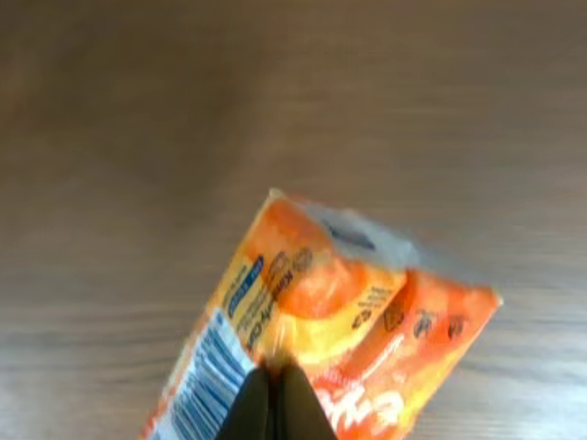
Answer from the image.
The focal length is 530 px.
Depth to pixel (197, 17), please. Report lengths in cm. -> About 18.5 centimeters.
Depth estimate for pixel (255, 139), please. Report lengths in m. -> About 0.195 meters from the camera.
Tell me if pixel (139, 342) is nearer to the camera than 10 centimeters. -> Nope.
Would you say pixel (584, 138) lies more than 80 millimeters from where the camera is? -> Yep.
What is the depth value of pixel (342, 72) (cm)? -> Close to 18.9 centimeters.
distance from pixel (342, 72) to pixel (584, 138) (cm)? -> Approximately 9.2 centimeters.
